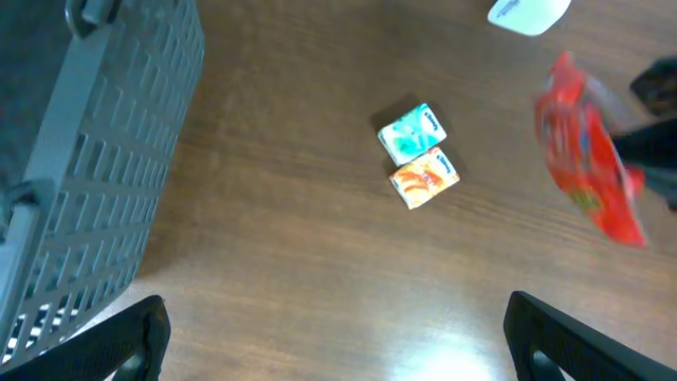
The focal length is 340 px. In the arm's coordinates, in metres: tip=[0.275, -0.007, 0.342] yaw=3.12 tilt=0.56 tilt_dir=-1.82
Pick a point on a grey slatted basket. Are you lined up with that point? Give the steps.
Grey slatted basket: pixel (95, 174)
Spot straight below the gripper: (301, 240)
Offset right in the image ≈ -0.150 m
Offset up in the image ≈ 0.056 m
Image right, in the arm's axes = (cos(yaw), sin(yaw)) = (cos(3.12), sin(3.12)) = (-1.000, 0.022)
Image up, in the arm's axes = (-sin(yaw), cos(yaw)) = (-0.022, -1.000)
Move = offset right × image right + offset up × image up = -0.150 × (-1.000, 0.022) + 0.056 × (-0.022, -1.000) = (0.149, -0.059) m
Goal = tip + move = (0.275, -0.007) + (0.149, -0.059) = (0.424, -0.066) m
Length of the move = √(0.149² + (-0.059)²) = 0.160 m
Lined up (within 0.02 m)? 0.160 ≥ 0.02, so no
